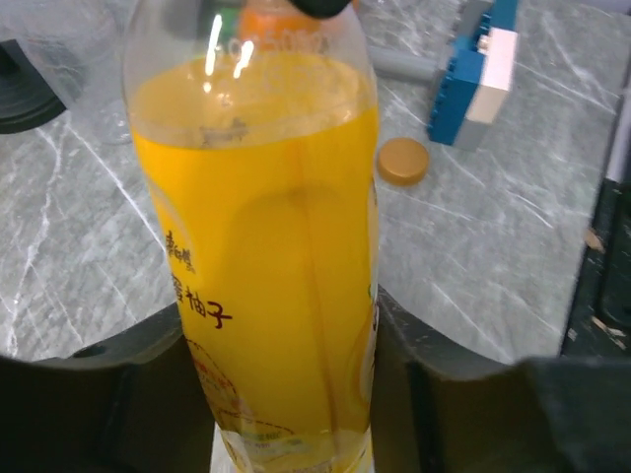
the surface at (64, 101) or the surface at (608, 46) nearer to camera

the surface at (64, 101)

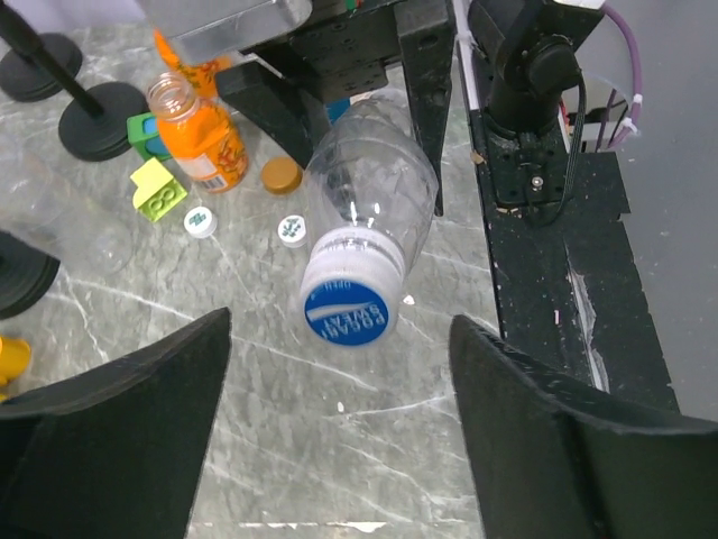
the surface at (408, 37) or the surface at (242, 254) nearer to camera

the surface at (408, 37)

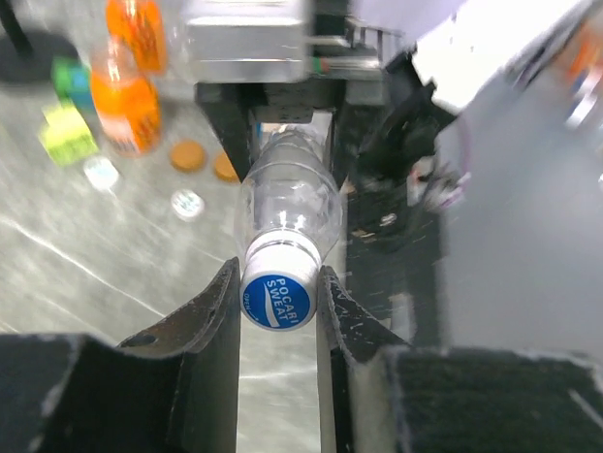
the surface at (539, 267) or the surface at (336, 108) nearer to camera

the surface at (336, 108)

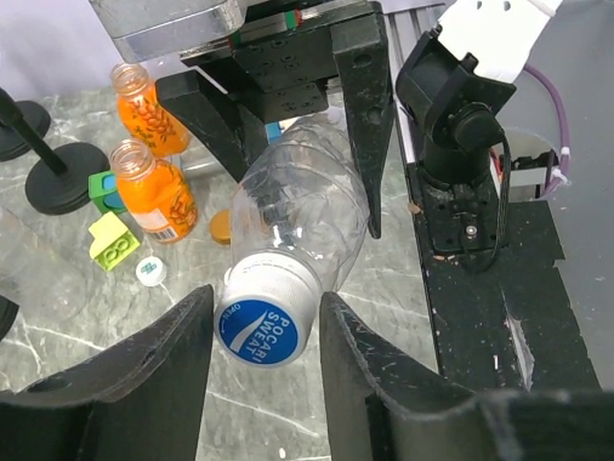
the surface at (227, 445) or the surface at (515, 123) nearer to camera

the surface at (227, 445)

